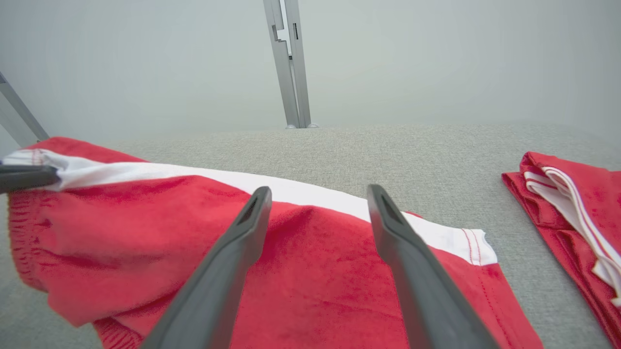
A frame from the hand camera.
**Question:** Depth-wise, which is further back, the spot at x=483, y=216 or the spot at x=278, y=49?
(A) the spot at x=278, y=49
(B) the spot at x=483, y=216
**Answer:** (A)

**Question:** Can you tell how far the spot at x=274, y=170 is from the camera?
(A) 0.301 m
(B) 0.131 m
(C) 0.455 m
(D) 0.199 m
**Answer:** (A)

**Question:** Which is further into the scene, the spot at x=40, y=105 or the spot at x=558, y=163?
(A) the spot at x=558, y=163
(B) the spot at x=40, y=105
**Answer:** (B)

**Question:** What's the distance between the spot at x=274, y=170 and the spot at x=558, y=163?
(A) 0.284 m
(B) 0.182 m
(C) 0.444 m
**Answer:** (A)

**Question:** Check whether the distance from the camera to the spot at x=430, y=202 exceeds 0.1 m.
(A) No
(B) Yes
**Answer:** (B)

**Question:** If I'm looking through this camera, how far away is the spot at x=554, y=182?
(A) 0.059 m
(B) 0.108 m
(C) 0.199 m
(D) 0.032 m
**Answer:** (C)

